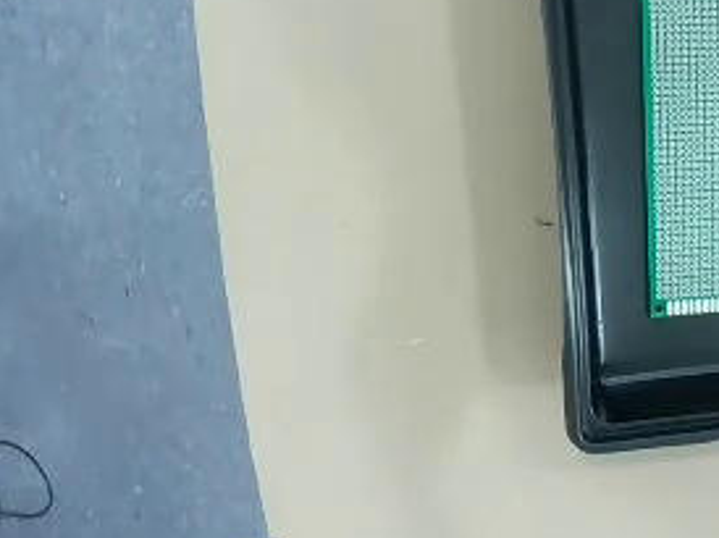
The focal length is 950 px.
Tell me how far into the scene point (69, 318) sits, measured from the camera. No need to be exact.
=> Approximately 54 in.
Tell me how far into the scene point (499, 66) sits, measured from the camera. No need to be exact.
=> Approximately 12 in.
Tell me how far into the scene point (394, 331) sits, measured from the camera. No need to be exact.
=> Approximately 13 in.
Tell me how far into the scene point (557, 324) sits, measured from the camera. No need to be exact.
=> Approximately 13 in.
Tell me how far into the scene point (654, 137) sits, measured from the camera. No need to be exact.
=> Approximately 12 in.
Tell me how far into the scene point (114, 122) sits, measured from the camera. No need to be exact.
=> Approximately 49 in.
